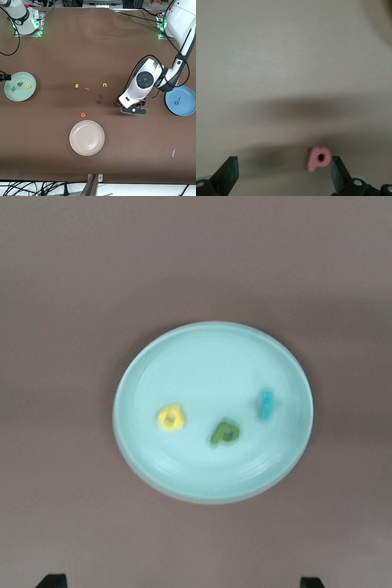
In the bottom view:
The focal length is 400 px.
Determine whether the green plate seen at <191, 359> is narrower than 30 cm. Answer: Yes.
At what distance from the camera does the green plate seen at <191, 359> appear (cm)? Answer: 38.3
